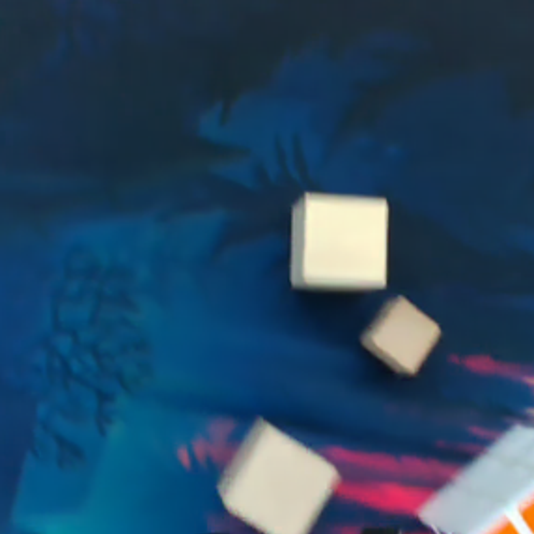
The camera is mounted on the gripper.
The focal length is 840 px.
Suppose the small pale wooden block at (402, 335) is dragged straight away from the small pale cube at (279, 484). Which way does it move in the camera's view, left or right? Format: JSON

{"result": "right"}

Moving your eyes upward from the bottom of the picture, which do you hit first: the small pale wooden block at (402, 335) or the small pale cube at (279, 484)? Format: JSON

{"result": "the small pale cube"}

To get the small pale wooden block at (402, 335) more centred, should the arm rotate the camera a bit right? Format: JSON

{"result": "yes"}

